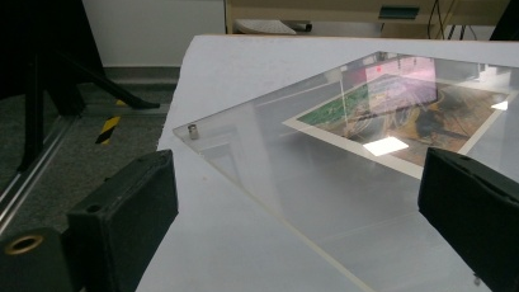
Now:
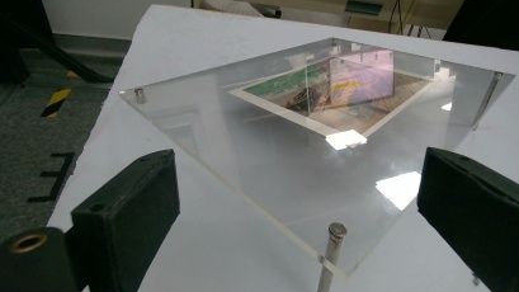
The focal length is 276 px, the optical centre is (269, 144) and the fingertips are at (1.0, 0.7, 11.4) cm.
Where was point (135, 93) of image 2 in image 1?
[188, 129]
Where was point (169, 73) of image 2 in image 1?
[218, 104]
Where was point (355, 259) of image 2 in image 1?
out of view
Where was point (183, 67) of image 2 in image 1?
[230, 97]
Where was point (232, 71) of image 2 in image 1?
[281, 98]
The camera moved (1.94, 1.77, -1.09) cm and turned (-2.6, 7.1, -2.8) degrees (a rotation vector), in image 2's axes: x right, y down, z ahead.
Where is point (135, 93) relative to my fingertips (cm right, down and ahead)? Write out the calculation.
In image 1: (188, 129)
Lens distortion: small, but the point shifts too little to triangulate reliably
Depth ≈ 25.8 cm
Right of the camera ≈ -12.6 cm
Down from the camera ≈ -4.9 cm
From the fingertips = (right, down, depth) - fingertips = (-12.6, -4.9, 25.8) - (1.0, 0.7, 11.4) = (-13.6, -5.6, 14.4) cm
If I closed now, would that point be between the fingertips? no
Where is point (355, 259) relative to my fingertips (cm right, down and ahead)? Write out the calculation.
In image 1: out of view, so can't triangulate
Depth ≈ 12.4 cm
Right of the camera = (x - centre x) · depth / focal length = (355 - 269) · 12.4 / 276 = 3.9 cm
Down from the camera = (y - centre y) · depth / focal length = (259 - 144) · 12.4 / 276 = 5.2 cm
From the fingertips = (right, down, depth) - fingertips = (3.9, 5.2, 12.4) - (1.0, 0.7, 11.4) = (2.9, 4.5, 1.0) cm
If I closed now, would that point be between the fingertips? no
